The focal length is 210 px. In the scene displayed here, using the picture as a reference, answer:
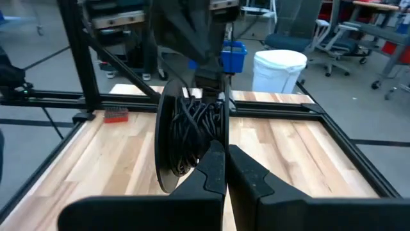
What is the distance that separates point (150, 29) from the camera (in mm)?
229

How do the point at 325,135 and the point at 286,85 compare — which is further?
the point at 286,85

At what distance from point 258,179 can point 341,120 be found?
2.418 m

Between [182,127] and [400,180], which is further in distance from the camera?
[400,180]

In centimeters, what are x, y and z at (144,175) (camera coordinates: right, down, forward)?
(-13.4, 12.8, 44.9)

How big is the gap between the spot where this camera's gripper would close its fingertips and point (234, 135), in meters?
0.482

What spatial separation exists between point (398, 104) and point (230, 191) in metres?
3.299

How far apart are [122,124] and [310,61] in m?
3.466

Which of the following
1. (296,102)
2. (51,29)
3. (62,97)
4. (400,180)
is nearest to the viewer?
(62,97)

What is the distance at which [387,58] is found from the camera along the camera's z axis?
3613 millimetres

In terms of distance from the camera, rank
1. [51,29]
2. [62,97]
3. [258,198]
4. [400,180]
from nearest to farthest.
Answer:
[258,198]
[62,97]
[400,180]
[51,29]

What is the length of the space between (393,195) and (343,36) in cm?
348.9

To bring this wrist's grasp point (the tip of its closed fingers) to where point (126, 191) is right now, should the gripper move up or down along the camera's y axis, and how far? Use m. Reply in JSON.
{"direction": "down", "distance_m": 0.131}

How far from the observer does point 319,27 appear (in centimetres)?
249.1

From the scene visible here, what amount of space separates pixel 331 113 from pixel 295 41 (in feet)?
3.127

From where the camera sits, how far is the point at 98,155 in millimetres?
486

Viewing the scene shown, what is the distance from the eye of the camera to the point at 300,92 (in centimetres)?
256.3

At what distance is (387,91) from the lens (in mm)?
2757

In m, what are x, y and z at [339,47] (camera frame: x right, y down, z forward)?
(1.987, -1.031, 3.063)

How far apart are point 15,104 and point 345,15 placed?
429.0 centimetres

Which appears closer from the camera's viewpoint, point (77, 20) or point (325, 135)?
point (77, 20)

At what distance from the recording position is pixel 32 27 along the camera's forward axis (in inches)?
152.03

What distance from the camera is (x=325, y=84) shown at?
2.800 meters

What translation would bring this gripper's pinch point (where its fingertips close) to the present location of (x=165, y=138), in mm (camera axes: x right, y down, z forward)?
(-34, -5, 12)

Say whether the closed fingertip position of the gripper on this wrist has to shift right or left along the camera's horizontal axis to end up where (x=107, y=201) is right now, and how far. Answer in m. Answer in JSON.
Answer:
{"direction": "left", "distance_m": 0.027}

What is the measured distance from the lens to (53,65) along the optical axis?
264.5cm

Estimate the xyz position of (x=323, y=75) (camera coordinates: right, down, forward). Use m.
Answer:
(1.762, -0.615, 3.094)
